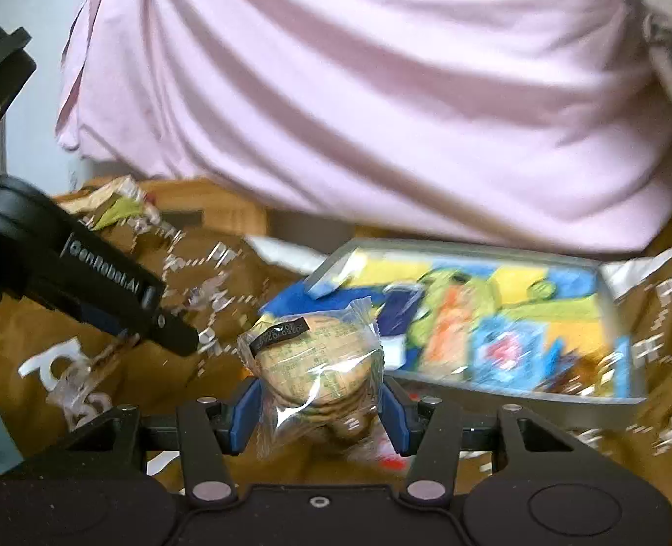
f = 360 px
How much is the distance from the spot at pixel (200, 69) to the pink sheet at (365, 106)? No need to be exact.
284 mm
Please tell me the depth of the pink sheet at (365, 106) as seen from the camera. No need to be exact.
476 mm
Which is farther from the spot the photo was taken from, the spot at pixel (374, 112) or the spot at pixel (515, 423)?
the spot at pixel (374, 112)
